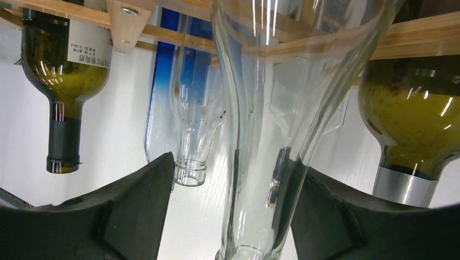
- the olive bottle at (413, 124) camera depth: 121 millimetres
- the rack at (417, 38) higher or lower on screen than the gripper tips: higher
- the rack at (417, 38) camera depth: 85 millimetres
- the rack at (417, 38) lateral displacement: right 71 millimetres
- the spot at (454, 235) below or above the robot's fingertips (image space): below
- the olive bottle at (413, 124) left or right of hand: right
